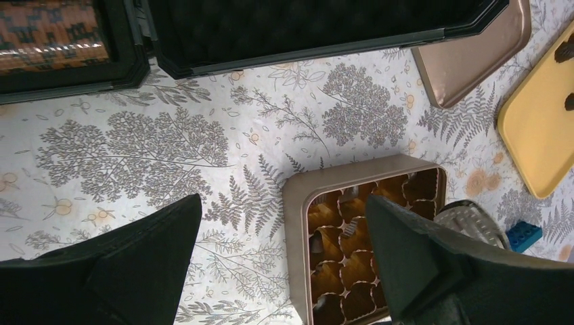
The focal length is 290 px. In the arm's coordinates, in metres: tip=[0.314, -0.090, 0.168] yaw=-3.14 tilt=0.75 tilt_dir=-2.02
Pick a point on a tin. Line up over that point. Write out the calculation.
Tin: pixel (298, 224)
Going straight down, the gripper lands at: (226, 152)
Error right in the picture ≈ 0.062 m
Error up in the picture ≈ -0.070 m
Picture right, in the arm's axes = (cos(yaw), sin(yaw)) = (cos(-3.14), sin(-3.14)) = (-1.000, -0.002)
Picture up, in the arm's axes = (-sin(yaw), cos(yaw)) = (0.002, -1.000)
Move = error right * picture right + error up * picture up = 0.062 * (-1.000, -0.002) + (-0.070) * (0.002, -1.000) = (-0.062, 0.070) m
Goal = tip + move = (0.314, -0.090) + (-0.062, 0.070) = (0.252, -0.020) m
Distance to move = sqrt((-0.062)^2 + 0.070^2) = 0.094 m
Lined up to begin with (within 0.02 m)? 0.094 >= 0.02, so no
